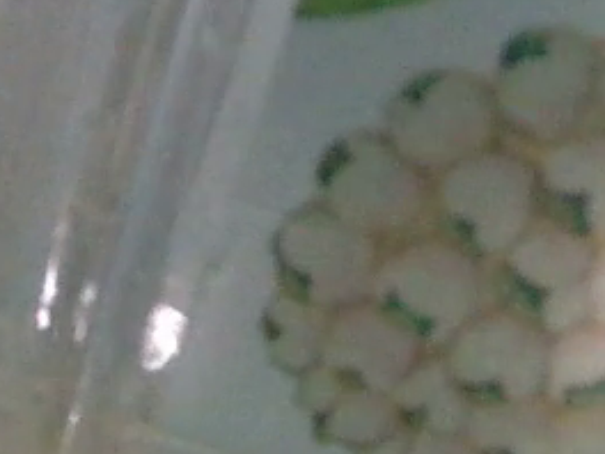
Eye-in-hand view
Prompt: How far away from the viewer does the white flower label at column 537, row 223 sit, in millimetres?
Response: 51 mm or so.

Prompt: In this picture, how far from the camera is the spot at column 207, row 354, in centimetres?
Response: I'd say 5.3 cm.

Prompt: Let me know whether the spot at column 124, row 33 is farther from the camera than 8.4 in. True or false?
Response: False

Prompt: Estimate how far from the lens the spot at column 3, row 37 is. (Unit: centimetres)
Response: The spot at column 3, row 37 sits about 9.1 cm away.

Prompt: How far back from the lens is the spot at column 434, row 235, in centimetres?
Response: About 5.1 cm from the camera.

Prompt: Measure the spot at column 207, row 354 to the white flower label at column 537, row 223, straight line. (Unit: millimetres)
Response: Just about 20 mm.

